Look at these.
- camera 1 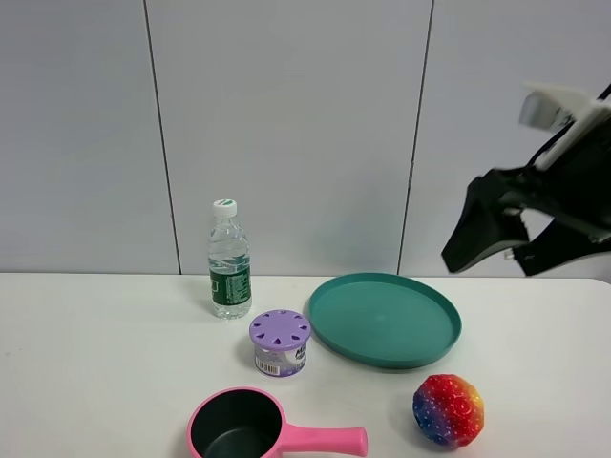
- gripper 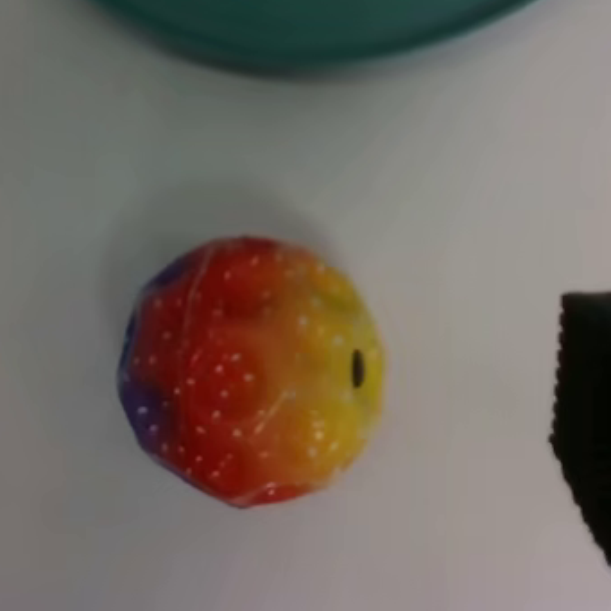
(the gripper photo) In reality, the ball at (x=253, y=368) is 7 centimeters wide.
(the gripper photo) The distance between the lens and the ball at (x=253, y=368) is 25 centimeters.
